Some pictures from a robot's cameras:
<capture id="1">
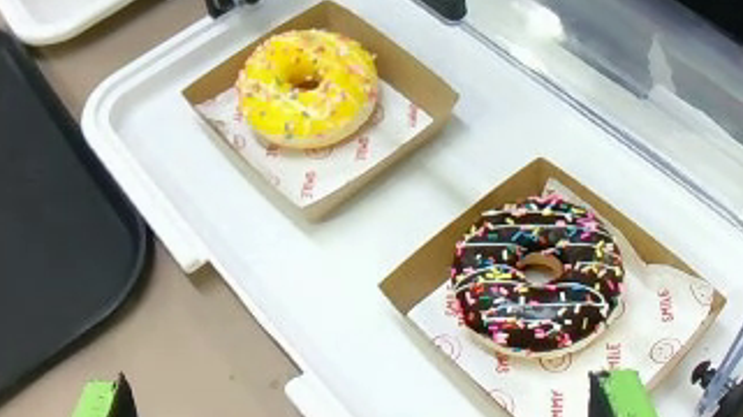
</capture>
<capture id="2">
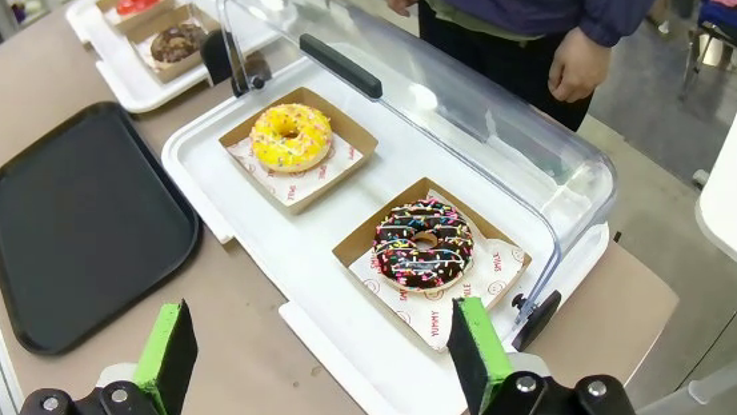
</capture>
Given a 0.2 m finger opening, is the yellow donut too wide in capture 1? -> nope
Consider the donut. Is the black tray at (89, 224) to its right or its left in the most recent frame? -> left
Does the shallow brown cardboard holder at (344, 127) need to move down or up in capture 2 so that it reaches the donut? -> down
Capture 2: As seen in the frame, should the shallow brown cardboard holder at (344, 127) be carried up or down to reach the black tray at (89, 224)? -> down
